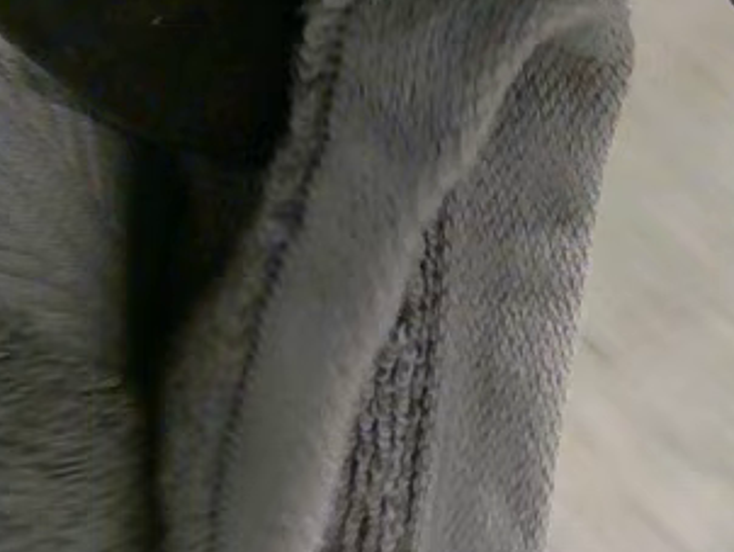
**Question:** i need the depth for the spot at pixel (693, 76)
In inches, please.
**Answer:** 22.5

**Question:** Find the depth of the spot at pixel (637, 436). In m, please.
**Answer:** 0.559

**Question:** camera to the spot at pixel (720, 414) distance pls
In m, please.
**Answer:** 0.543

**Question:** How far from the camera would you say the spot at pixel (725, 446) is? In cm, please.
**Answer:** 54.0

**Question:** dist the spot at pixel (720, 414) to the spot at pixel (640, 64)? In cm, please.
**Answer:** 21.7

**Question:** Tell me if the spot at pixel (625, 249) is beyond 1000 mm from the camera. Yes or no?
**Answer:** no

